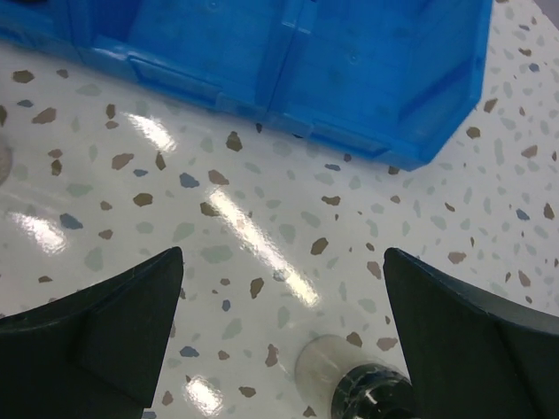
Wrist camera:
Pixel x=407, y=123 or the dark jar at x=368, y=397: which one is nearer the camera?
the dark jar at x=368, y=397
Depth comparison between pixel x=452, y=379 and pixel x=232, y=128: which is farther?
pixel x=232, y=128
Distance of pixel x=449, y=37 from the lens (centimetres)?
approximately 31.2 cm
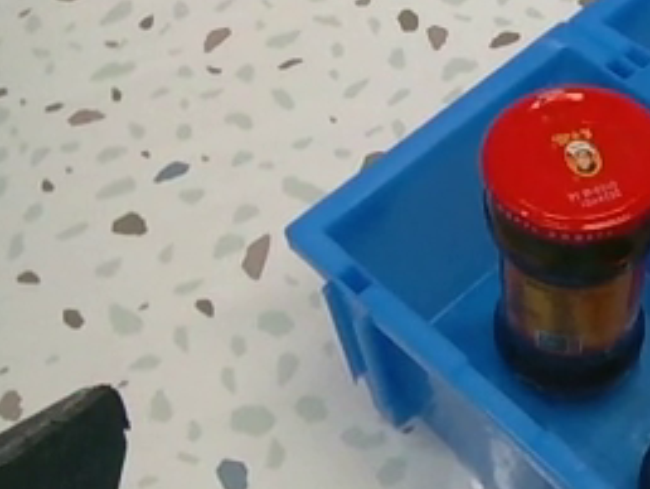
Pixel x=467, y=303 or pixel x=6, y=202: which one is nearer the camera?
pixel x=467, y=303
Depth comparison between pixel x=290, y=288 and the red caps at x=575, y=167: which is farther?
pixel x=290, y=288
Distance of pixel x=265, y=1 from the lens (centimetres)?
approximately 61.8 cm
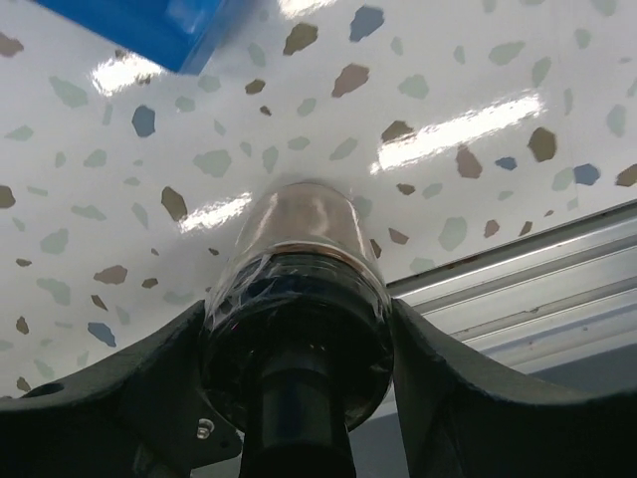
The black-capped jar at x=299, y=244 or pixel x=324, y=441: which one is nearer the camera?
pixel x=324, y=441
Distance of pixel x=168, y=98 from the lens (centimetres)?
approximately 19.4 cm
